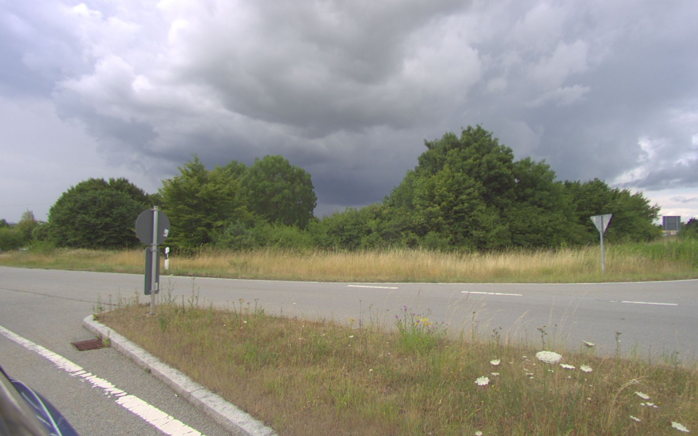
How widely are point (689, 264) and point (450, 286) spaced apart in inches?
512

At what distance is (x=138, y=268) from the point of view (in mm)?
16318

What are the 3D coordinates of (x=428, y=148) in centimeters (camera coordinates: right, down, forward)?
(684, -578, 3288)

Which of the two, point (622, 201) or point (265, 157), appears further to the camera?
point (622, 201)

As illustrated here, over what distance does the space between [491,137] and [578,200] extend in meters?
10.5

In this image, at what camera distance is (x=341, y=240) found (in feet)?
83.5

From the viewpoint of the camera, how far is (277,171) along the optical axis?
31.1m

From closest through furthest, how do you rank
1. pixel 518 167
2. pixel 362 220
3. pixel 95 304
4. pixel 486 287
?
1. pixel 95 304
2. pixel 486 287
3. pixel 362 220
4. pixel 518 167

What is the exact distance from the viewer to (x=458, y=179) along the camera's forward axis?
87.4ft

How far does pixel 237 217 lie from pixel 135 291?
15.7 metres

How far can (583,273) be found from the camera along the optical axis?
13382mm

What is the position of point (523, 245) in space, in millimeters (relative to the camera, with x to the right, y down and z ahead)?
(11770, 1828, 25840)

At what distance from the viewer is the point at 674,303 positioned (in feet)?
26.3

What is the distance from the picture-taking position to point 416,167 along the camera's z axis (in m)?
32.6

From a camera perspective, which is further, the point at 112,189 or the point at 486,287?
the point at 112,189

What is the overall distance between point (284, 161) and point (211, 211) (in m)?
9.08

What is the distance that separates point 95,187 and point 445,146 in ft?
129

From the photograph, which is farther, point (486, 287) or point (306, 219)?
point (306, 219)

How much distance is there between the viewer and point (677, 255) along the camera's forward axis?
17265 mm

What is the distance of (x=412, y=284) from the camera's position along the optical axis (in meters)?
11.6

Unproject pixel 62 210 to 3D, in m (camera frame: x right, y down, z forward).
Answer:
(-31.63, -0.79, 42.42)

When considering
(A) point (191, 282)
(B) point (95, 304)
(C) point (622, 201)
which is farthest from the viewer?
(C) point (622, 201)

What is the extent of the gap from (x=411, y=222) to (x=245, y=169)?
19.9 metres
